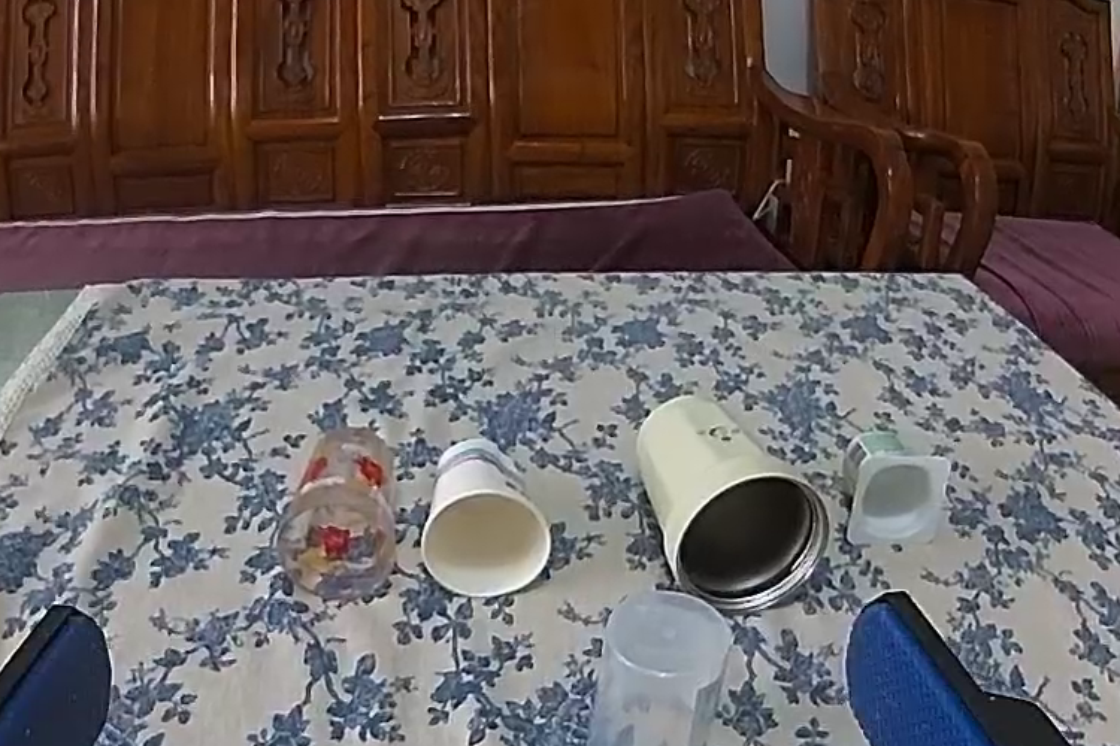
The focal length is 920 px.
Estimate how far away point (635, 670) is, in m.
0.357
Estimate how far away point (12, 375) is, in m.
0.737
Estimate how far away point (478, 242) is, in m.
1.361
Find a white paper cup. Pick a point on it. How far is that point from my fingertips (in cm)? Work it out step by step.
Where the fingertips would meet: at (478, 588), depth ≈ 13.1 cm
White paper cup: at (486, 537), depth ≈ 50.4 cm
Forward = object depth - fingertip depth = 50.4 - 13.1 = 37.3 cm
Right of the fingertips ≈ 0.3 cm
Down from the fingertips ≈ 7.0 cm
Distance = √(forward² + right² + down²) = √(37.3² + 0.3² + 7.0²) = 38.0 cm
